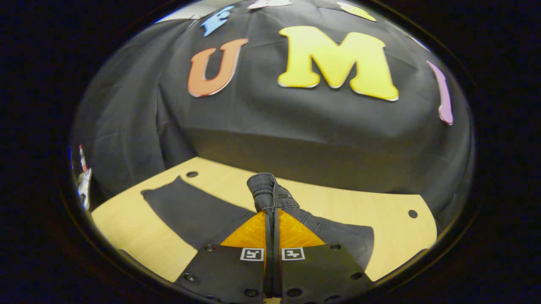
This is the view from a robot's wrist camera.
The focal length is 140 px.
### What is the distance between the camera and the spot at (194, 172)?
59.8 cm

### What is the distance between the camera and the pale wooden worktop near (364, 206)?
39.6 cm

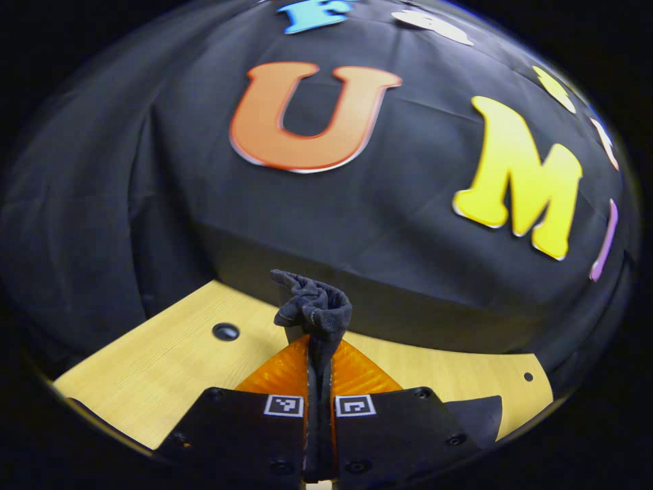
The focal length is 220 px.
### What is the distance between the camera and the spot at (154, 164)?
34.1 cm

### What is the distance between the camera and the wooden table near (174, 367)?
23.1 cm

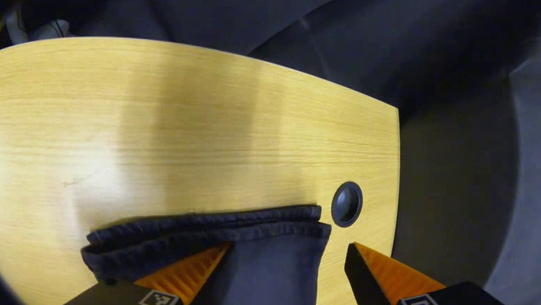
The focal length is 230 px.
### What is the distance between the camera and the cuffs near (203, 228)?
14.4 cm

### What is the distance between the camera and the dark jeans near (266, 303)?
16.1 cm

